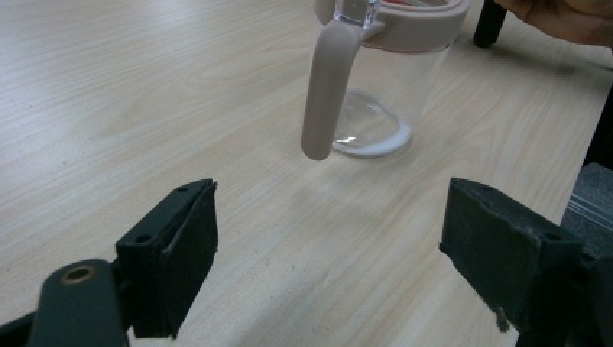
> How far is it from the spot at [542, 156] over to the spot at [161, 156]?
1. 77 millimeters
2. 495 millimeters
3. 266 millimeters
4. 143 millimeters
3.
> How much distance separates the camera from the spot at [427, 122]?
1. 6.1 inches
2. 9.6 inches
2.
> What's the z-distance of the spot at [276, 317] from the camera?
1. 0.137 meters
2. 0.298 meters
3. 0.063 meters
1.
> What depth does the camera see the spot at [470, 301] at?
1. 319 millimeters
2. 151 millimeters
2.
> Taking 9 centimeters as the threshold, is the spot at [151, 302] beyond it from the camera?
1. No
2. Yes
1.
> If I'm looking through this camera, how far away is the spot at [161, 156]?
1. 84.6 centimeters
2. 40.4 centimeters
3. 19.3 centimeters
3.
